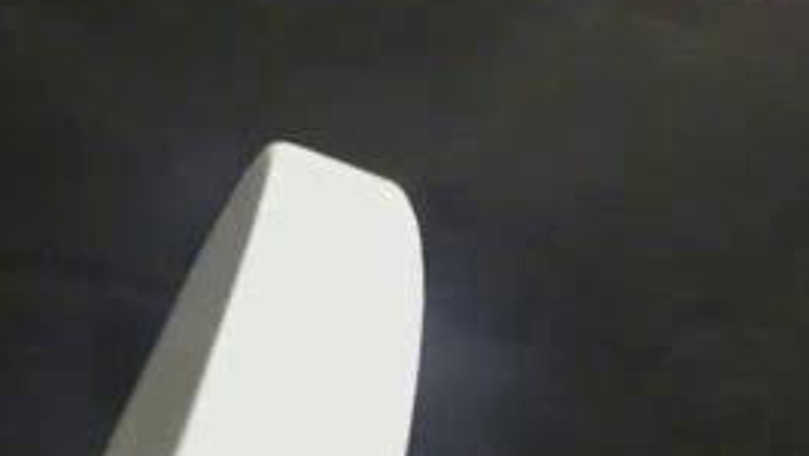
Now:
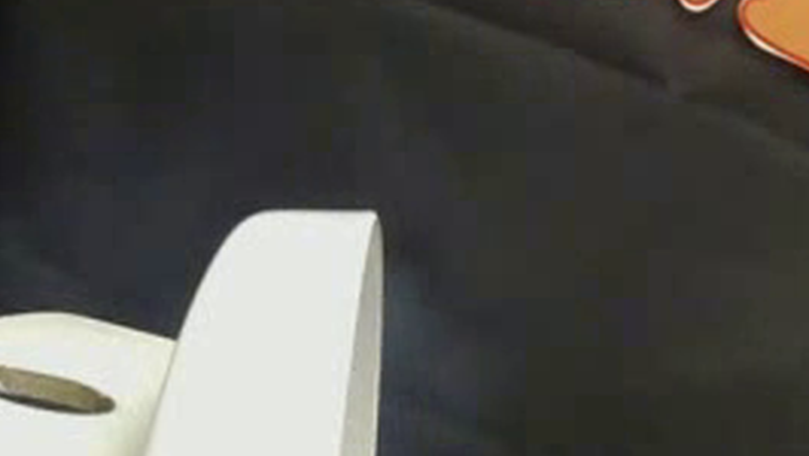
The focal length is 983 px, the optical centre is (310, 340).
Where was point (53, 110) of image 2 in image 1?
out of view
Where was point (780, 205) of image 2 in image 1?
[422, 19]
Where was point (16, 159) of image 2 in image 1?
out of view
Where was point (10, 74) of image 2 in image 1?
out of view
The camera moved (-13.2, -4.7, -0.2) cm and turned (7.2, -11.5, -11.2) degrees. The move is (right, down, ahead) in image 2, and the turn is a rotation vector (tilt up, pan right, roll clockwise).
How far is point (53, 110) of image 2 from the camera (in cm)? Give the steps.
Match in image 1: out of view, so can't triangulate
Depth by eye ≈ 108.1 cm
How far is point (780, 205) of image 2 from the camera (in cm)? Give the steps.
Match in image 1: (422, 19)
Lens distortion: too large to triangulate
Depth by eye ≈ 95.5 cm
